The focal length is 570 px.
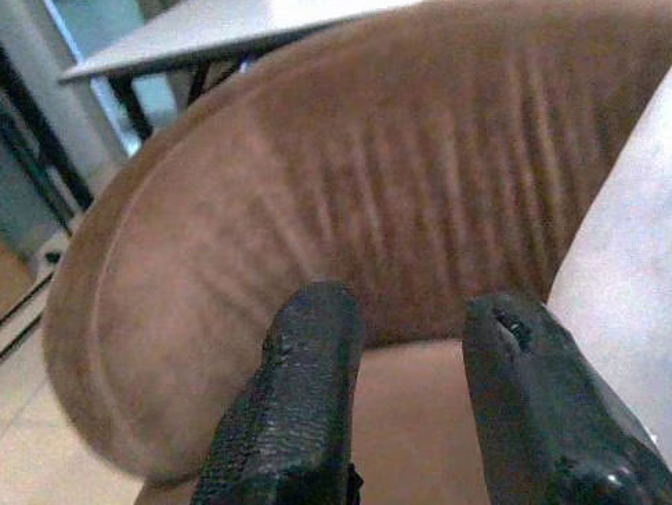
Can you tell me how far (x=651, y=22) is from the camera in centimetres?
53.2

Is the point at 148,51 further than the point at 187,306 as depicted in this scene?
Yes

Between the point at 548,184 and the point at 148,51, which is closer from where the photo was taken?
the point at 548,184

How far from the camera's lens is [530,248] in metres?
0.606

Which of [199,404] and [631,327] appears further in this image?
[199,404]

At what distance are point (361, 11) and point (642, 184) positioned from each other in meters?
0.477

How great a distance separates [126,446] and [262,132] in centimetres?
36.9

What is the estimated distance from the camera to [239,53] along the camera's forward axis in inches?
31.95

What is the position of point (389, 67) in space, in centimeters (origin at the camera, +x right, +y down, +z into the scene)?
(5.9, -20.3, 62.7)

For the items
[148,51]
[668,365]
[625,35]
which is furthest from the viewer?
[148,51]

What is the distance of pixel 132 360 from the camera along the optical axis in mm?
587

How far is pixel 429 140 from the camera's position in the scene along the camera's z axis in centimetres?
61.5

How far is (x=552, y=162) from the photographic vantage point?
57.4 cm

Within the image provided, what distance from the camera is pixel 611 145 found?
549mm

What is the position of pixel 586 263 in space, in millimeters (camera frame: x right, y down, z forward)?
(202, 9, 443)

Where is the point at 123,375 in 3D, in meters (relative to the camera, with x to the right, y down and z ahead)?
(-0.215, 0.126, 0.584)

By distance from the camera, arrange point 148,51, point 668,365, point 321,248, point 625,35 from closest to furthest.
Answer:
1. point 668,365
2. point 625,35
3. point 321,248
4. point 148,51

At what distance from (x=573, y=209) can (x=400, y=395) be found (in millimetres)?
276

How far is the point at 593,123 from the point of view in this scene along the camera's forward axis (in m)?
0.552

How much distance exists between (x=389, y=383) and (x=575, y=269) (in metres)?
0.279

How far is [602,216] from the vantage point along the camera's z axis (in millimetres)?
441

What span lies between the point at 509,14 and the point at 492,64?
5.8 cm

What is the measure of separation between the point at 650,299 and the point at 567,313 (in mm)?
84
